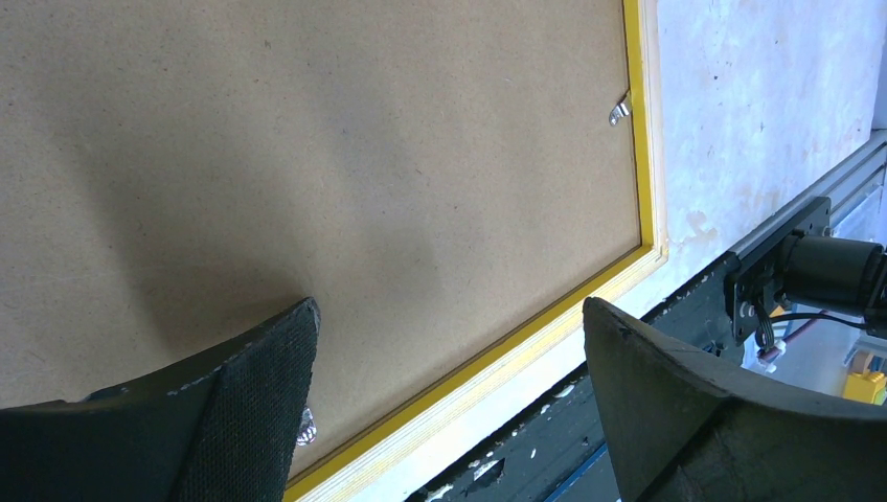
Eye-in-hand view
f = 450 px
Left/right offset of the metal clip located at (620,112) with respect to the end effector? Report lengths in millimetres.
Roughly 88 mm to the right.
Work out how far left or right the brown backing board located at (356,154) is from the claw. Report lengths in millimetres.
Should be 32 mm to the left.
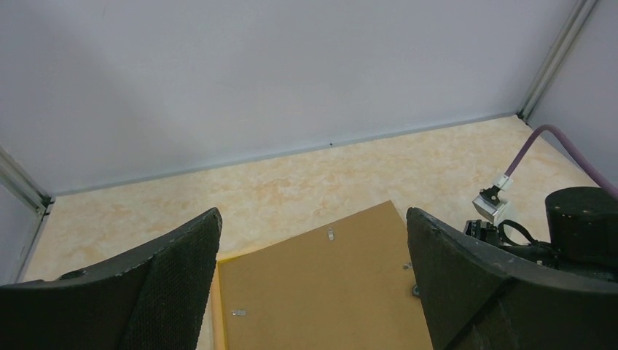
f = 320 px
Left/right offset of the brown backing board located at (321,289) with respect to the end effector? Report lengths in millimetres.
Roughly 11 mm to the right.
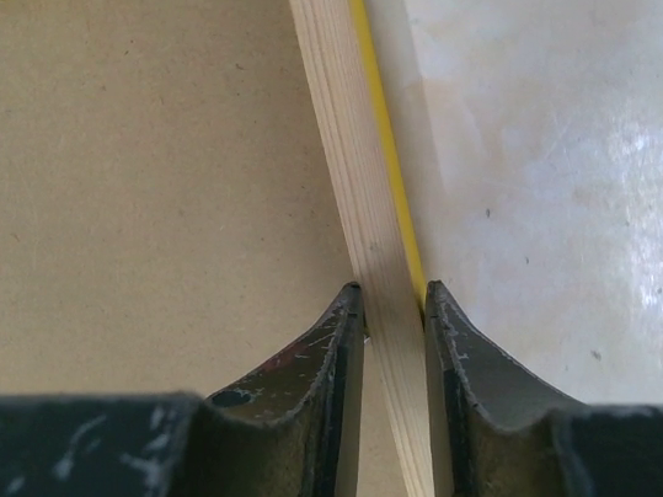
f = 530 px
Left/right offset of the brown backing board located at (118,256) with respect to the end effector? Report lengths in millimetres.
Roughly 85 mm to the left.
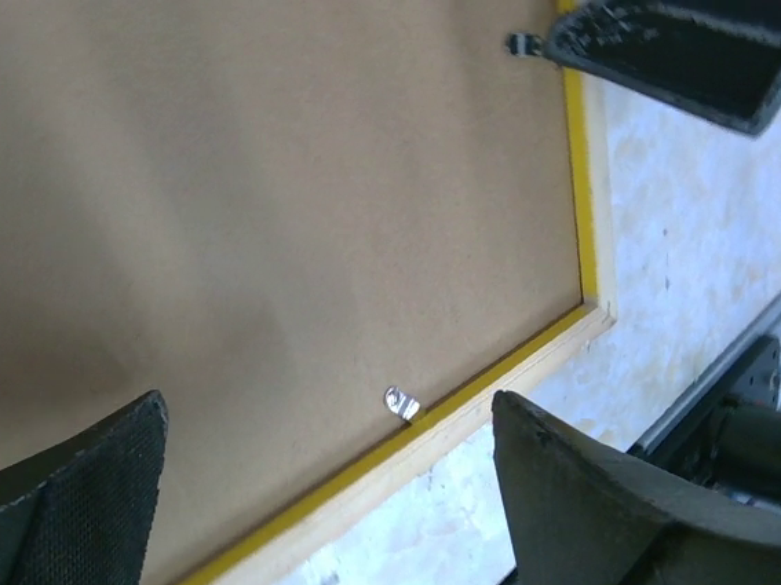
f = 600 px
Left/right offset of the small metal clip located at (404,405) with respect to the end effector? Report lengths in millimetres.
Roughly 28 mm to the right.
